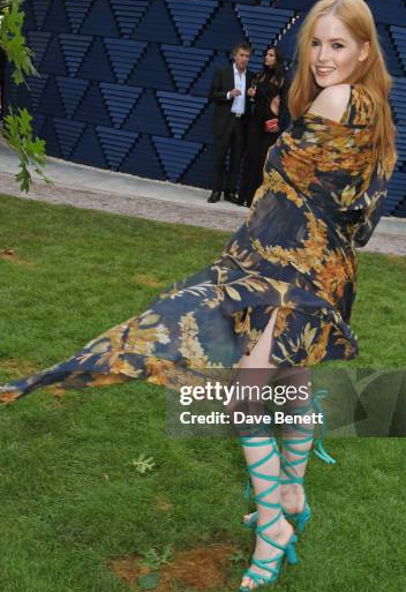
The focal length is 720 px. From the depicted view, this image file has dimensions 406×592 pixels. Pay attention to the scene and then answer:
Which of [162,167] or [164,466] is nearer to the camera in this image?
[164,466]

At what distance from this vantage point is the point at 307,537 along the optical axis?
3.04 meters

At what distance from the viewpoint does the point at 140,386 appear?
4.37m

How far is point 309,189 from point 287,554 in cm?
148

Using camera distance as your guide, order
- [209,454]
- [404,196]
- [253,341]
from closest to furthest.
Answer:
[253,341], [209,454], [404,196]

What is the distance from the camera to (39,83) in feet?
43.6

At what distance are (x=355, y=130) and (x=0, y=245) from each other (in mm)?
5410

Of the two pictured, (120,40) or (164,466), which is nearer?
(164,466)

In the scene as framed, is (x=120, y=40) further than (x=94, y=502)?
Yes

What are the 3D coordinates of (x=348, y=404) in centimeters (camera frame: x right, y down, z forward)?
(92, 68, 453)

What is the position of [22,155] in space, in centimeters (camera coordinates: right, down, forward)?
(-53, -41, 210)

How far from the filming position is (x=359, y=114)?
85.6 inches

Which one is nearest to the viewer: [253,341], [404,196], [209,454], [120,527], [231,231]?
[253,341]

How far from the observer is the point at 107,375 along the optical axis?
89.6 inches

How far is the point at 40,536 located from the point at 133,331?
43.3 inches

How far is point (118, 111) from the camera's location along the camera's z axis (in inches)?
478

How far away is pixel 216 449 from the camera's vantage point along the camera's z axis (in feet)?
12.3

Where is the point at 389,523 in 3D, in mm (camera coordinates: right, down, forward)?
(826, 1008, 3201)

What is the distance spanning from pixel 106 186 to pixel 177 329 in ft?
29.7

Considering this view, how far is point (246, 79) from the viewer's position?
32.3 ft

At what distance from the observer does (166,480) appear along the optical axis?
11.1ft

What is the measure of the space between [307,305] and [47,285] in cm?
404

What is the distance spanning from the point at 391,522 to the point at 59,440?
1637mm
